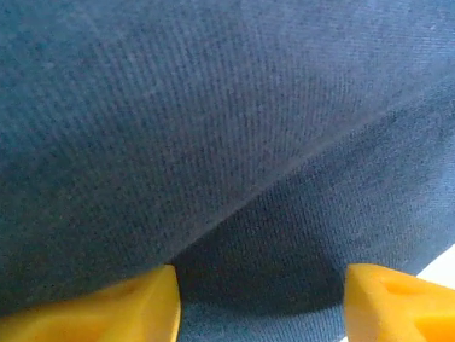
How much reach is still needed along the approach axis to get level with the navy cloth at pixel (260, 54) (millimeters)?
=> 13 mm from the fingertips.
